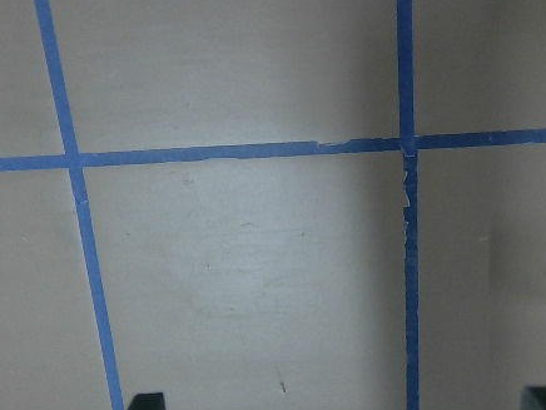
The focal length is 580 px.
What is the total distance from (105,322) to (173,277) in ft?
0.23

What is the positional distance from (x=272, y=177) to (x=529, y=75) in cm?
18.5

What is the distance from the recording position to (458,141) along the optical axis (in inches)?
15.48

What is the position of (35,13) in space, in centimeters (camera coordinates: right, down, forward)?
(-15.9, -12.9, 39.3)

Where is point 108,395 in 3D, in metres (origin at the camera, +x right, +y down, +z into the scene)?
(-0.135, 0.156, 0.484)

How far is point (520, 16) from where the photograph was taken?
1.197ft

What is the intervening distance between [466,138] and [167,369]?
0.954 feet

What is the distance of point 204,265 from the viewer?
44.0 cm

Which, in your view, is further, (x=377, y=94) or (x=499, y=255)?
(x=499, y=255)

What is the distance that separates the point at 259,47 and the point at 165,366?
0.26m

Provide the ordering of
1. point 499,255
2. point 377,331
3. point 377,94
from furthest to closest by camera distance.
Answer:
point 377,331 → point 499,255 → point 377,94

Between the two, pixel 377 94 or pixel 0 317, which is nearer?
pixel 377 94

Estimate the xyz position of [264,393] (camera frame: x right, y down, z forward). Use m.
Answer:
(-0.006, 0.151, 0.470)

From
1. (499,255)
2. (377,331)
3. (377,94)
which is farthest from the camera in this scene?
(377,331)

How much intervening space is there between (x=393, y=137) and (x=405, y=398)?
210mm

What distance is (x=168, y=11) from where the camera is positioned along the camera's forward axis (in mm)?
385

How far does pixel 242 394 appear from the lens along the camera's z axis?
472 mm

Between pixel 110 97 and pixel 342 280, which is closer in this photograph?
pixel 110 97

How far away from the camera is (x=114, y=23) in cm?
39.0

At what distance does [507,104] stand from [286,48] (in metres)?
0.15

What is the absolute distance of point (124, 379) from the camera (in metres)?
0.48

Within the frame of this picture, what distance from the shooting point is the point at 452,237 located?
0.41 metres

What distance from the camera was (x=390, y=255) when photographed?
0.42 metres
